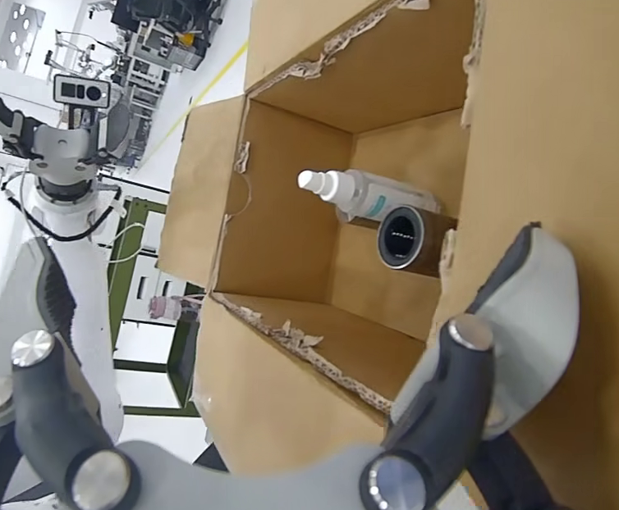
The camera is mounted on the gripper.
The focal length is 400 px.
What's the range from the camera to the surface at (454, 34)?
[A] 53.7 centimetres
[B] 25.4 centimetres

B

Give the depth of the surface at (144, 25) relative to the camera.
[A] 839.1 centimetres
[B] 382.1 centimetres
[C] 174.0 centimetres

B

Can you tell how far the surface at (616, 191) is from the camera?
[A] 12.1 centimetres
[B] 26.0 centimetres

A

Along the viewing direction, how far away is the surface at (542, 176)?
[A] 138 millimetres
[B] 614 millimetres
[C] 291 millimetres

A

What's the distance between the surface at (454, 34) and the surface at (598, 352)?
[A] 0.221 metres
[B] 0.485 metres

A

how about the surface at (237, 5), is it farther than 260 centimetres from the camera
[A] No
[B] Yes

B

